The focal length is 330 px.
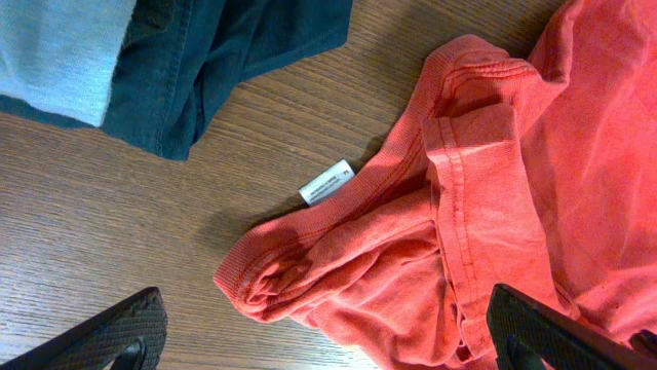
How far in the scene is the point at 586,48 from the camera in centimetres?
20.4

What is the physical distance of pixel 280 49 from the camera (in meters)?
0.155

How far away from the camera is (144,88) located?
132 millimetres

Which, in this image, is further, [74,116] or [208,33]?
[208,33]

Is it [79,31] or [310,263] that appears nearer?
[79,31]

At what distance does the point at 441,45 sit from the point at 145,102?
0.157 metres

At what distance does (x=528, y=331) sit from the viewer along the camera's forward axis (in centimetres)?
7.7

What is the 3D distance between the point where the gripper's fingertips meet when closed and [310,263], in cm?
9.8

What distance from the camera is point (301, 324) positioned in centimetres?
22.5

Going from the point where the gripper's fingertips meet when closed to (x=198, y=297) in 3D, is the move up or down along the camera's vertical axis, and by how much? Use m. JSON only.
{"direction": "down", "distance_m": 0.035}

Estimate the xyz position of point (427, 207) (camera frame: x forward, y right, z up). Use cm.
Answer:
(19.4, 5.6, -1.2)

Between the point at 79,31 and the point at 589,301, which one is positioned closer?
the point at 79,31

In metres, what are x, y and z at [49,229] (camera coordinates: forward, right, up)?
(0.176, -0.150, -0.023)

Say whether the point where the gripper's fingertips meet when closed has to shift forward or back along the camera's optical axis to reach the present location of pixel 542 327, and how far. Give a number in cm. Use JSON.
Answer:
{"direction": "back", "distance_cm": 2.4}

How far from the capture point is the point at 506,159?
15.9cm

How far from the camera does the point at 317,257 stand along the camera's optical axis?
191mm

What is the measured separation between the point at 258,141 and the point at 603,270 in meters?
0.275

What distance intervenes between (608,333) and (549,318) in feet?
0.952

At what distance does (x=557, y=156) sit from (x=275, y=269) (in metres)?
0.198

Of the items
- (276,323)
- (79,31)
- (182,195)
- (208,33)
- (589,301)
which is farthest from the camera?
(589,301)

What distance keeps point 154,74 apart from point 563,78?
0.681 ft

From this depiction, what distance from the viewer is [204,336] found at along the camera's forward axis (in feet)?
0.697

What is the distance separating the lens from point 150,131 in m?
0.143

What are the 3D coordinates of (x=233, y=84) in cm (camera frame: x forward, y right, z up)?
(15.7, -4.6, 4.8)

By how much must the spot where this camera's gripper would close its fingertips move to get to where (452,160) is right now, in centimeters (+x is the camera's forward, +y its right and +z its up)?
(6.8, 6.1, 4.6)

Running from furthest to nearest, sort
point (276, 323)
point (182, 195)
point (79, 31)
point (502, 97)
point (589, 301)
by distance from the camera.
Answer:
point (589, 301) → point (276, 323) → point (182, 195) → point (502, 97) → point (79, 31)
